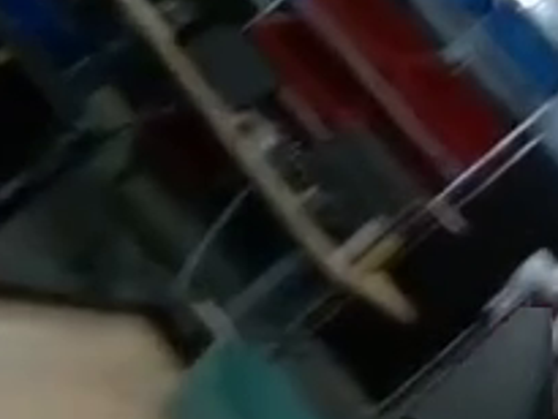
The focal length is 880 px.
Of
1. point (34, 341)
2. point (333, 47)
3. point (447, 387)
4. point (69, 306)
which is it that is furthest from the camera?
point (333, 47)

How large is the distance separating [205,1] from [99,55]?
443 mm

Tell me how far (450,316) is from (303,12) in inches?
51.43

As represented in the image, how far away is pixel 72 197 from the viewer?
12.185 ft

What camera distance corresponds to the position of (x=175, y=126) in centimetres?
353.0

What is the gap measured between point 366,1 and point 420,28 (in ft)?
0.783

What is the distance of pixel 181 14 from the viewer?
11.329 ft

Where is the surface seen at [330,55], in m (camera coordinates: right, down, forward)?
(0.208, -0.594, 3.467)

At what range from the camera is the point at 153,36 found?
310.7 cm

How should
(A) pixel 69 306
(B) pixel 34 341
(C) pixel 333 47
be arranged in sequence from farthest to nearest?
(C) pixel 333 47, (A) pixel 69 306, (B) pixel 34 341

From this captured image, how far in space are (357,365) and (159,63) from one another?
1331mm

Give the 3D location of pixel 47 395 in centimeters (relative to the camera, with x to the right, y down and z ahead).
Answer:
(-13.7, 11.6, 60.5)

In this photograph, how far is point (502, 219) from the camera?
11.181 ft

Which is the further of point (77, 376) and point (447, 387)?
point (77, 376)

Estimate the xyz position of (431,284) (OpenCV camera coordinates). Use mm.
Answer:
(585, 289, 3377)

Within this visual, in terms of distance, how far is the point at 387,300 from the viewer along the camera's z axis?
2.773m

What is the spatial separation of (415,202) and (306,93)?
0.759 m

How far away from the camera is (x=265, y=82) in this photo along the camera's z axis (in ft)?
10.086

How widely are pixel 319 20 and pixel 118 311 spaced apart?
2811 millimetres

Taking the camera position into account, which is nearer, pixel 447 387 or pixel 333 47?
pixel 447 387

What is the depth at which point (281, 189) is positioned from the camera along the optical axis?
268.0 cm

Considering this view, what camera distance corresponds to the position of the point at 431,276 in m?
3.381
